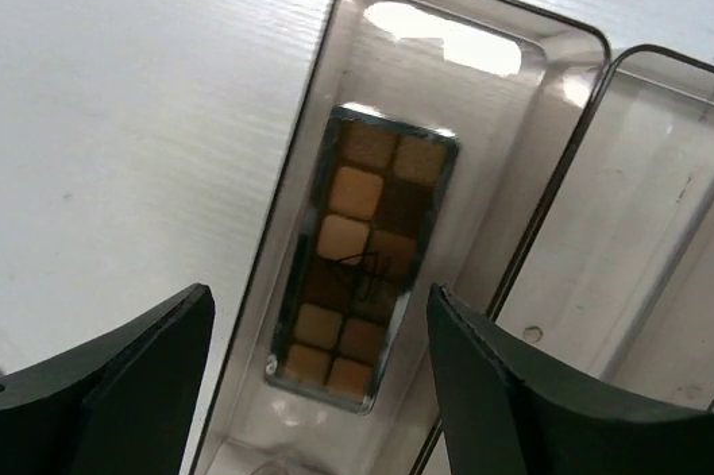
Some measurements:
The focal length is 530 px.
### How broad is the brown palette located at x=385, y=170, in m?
0.047 metres

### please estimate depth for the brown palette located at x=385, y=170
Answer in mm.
211 millimetres

